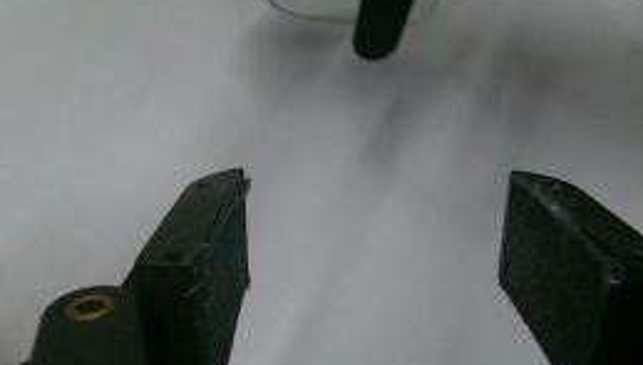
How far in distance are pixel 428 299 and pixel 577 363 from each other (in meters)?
0.139

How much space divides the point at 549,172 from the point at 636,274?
20.6 centimetres

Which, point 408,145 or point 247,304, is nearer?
point 247,304

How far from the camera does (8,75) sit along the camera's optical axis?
222mm

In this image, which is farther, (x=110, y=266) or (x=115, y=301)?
(x=110, y=266)

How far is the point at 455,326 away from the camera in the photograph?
8.34 inches

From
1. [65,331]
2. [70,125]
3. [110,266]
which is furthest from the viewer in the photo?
[70,125]

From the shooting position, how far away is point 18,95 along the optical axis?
8.59 inches

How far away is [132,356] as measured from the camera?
60 mm

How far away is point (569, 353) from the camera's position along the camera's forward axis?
8.0cm

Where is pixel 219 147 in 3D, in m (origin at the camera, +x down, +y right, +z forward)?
(-0.014, -0.043, 0.227)

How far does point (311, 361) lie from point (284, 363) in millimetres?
10

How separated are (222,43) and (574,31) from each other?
20.6 centimetres

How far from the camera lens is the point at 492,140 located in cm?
26.4

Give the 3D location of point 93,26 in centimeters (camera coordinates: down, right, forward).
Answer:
(-7.0, -10.2, 24.4)

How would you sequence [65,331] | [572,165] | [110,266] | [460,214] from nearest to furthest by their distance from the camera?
[65,331]
[110,266]
[460,214]
[572,165]

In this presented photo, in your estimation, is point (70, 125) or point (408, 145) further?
point (408, 145)

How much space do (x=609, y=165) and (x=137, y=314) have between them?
26.8cm

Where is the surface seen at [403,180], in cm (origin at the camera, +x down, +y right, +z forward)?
(-0.1, 3.6, 24.0)

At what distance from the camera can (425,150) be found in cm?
25.2

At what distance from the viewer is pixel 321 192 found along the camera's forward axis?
228mm

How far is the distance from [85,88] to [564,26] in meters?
0.263

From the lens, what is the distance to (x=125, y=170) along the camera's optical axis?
0.213 meters
